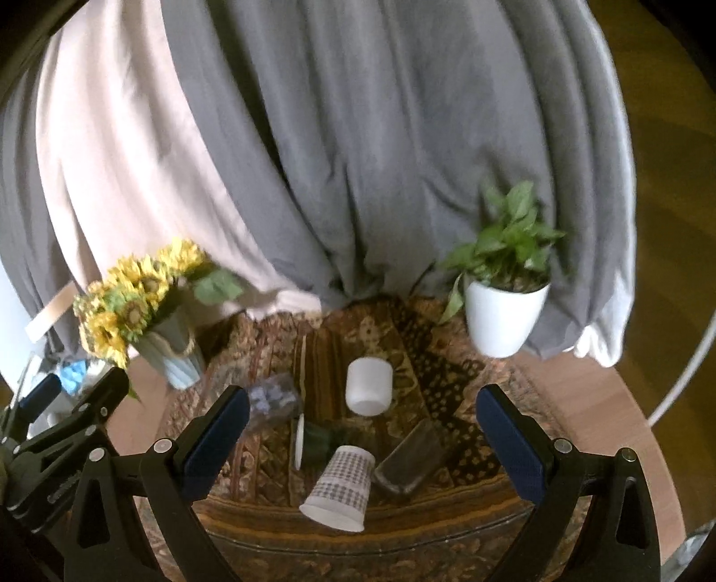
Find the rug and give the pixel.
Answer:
(447, 452)

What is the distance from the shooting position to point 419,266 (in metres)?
0.447

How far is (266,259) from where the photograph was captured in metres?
0.553

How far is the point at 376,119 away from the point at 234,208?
331 millimetres

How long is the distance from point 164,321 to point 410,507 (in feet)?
1.510

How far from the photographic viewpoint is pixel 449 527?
230mm

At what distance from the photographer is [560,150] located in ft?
0.795

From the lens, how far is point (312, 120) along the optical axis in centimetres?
32.8

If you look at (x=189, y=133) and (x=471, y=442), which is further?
(x=189, y=133)

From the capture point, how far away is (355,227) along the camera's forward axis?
452mm

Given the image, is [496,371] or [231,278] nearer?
[496,371]

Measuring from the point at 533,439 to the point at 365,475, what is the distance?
0.257m

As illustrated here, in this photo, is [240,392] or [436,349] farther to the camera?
[436,349]

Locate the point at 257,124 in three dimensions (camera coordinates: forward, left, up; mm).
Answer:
(335, 160, 281)

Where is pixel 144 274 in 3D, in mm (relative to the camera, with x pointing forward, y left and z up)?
(363, 368, 57)

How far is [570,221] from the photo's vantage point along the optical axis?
0.286 meters

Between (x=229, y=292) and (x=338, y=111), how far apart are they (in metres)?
0.348

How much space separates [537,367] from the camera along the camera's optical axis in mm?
393
